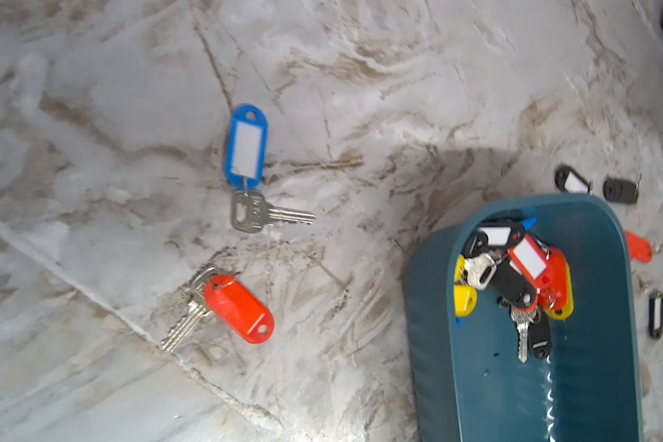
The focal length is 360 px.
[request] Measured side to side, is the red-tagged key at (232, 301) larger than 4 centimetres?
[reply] no
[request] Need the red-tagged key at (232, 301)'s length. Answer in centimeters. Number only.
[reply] 4.7
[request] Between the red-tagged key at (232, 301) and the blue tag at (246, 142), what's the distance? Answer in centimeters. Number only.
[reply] 8.8
